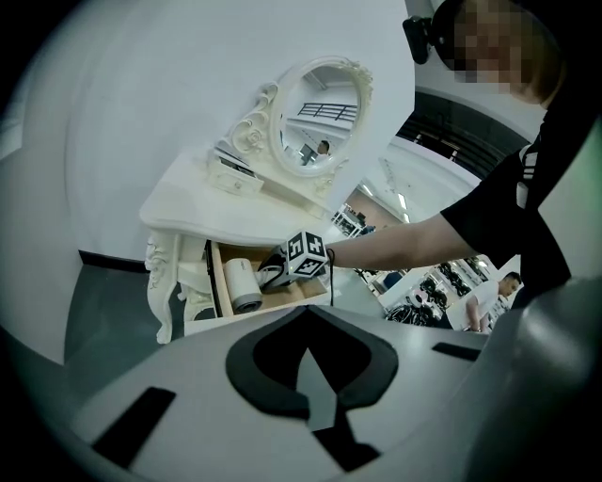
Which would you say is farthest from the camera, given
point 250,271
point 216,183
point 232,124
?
point 232,124

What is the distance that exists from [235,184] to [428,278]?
121.34 inches

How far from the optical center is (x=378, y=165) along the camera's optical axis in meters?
3.81

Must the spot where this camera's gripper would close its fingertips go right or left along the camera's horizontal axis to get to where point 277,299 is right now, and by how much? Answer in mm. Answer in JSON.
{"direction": "left", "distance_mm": 81}

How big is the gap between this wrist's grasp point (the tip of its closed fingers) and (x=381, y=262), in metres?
0.27

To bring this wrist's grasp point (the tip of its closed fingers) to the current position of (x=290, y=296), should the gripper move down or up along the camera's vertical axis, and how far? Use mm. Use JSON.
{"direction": "down", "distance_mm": 136}

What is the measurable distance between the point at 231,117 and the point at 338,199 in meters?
0.89

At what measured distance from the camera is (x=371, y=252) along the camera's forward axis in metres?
0.32

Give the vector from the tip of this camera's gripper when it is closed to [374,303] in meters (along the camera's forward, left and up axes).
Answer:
(2.120, -1.278, -1.098)

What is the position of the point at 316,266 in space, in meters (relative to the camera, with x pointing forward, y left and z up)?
(0.309, -0.032, -0.062)

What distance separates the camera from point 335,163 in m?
0.80

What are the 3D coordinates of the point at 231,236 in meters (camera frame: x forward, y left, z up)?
(0.287, 0.151, 0.004)

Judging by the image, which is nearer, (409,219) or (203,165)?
(203,165)

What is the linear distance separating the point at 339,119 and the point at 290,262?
5.11 meters

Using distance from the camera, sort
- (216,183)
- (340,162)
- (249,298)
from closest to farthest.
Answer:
1. (249,298)
2. (216,183)
3. (340,162)

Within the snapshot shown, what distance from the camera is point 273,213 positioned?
516 millimetres

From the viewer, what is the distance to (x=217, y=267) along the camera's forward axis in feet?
0.90

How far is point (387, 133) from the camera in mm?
842

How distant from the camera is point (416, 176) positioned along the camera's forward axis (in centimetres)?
266.1

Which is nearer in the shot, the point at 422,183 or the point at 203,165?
the point at 203,165

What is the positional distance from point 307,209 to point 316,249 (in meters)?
0.58

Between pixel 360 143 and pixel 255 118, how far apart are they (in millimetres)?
661

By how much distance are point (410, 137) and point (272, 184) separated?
3.84 metres

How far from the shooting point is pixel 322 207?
0.85 metres

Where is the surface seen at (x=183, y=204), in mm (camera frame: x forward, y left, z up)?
(250, 254, 73)

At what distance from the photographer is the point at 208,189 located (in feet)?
1.17

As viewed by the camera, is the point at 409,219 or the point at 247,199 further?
the point at 409,219
